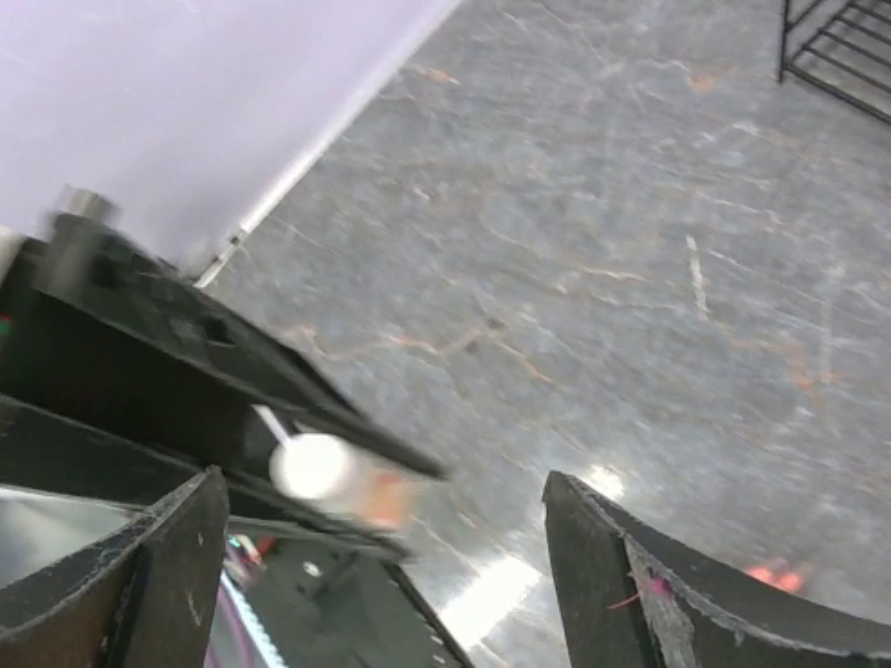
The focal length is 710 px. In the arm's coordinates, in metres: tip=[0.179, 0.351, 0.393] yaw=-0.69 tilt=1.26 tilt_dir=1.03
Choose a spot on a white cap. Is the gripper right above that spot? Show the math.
White cap: at (312, 464)
Going straight down, the gripper lands at: (636, 602)
Error right in the picture ~ -0.036 m
Error up in the picture ~ 0.017 m
Picture right, in the arm's axes = (cos(yaw), sin(yaw)) = (cos(-0.69), sin(-0.69)) = (0.771, -0.637)
Picture up, in the arm's axes = (-sin(yaw), cos(yaw)) = (0.637, 0.771)
Move = error right * picture right + error up * picture up = -0.036 * (0.771, -0.637) + 0.017 * (0.637, 0.771) = (-0.017, 0.036) m
Target = tip + move = (0.179, 0.351) + (-0.017, 0.036) = (0.162, 0.387) m
Distance to move = sqrt((-0.017)**2 + 0.036**2) = 0.040 m
Lined up (within 0.02 m)? 0.040 >= 0.02, so no
